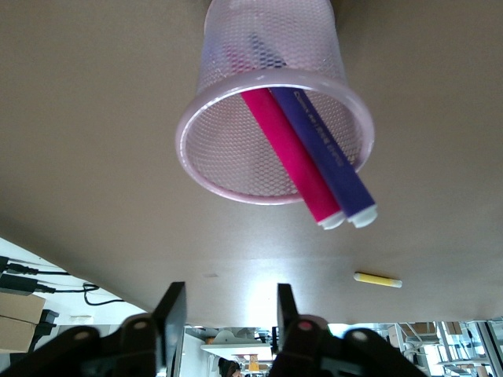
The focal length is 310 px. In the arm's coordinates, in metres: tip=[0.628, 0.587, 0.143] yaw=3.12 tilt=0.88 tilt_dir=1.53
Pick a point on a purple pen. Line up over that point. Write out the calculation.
Purple pen: at (324, 157)
Spot straight below the gripper: (242, 111)
Offset right in the image ≈ 0.040 m
Offset up in the image ≈ 0.069 m (measured in the arm's xy plane; from this camera angle, the point appears below the landing spot)
Image right, in the arm's axes = (cos(yaw), sin(yaw)) = (cos(3.12), sin(3.12)) = (-1.000, 0.022)
Image up, in the arm's axes = (-sin(yaw), cos(yaw)) = (-0.022, -1.000)
Move = offset right × image right + offset up × image up = 0.040 × (-1.000, 0.022) + 0.069 × (-0.022, -1.000) = (-0.042, -0.068) m
New position = tip + move = (0.628, 0.587) + (-0.042, -0.068) = (0.586, 0.519) m
Distance to move = √((-0.042)² + (-0.068)²) = 0.080 m
Already lined up (within 0.02 m)? 0.080 ≥ 0.02, so no
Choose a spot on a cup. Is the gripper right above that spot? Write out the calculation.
Cup: at (228, 148)
Spot straight below the gripper: (242, 111)
Offset right in the image ≈ -0.005 m
Offset up in the image ≈ 0.038 m (measured in the arm's xy plane; from this camera angle, the point appears below the landing spot)
Image right, in the arm's axes = (cos(yaw), sin(yaw)) = (cos(3.12), sin(3.12)) = (-1.000, 0.022)
Image up, in the arm's axes = (-sin(yaw), cos(yaw)) = (-0.022, -1.000)
Move = offset right × image right + offset up × image up = -0.005 × (-1.000, 0.022) + 0.038 × (-0.022, -1.000) = (0.004, -0.038) m
New position = tip + move = (0.628, 0.587) + (0.004, -0.038) = (0.632, 0.549) m
Distance to move = √(0.004² + (-0.038)²) = 0.038 m
Lined up (within 0.02 m)? 0.038 ≥ 0.02, so no
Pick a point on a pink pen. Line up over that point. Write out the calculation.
Pink pen: at (289, 159)
Spot straight below the gripper: (242, 111)
Offset right in the image ≈ 0.026 m
Offset up in the image ≈ 0.065 m (measured in the arm's xy plane; from this camera angle, the point appears below the landing spot)
Image right, in the arm's axes = (cos(yaw), sin(yaw)) = (cos(3.12), sin(3.12)) = (-1.000, 0.022)
Image up, in the arm's axes = (-sin(yaw), cos(yaw)) = (-0.022, -1.000)
Move = offset right × image right + offset up × image up = 0.026 × (-1.000, 0.022) + 0.065 × (-0.022, -1.000) = (-0.027, -0.064) m
New position = tip + move = (0.628, 0.587) + (-0.027, -0.064) = (0.601, 0.523) m
Distance to move = √((-0.027)² + (-0.064)²) = 0.069 m
Already lined up (within 0.02 m)? 0.069 ≥ 0.02, so no
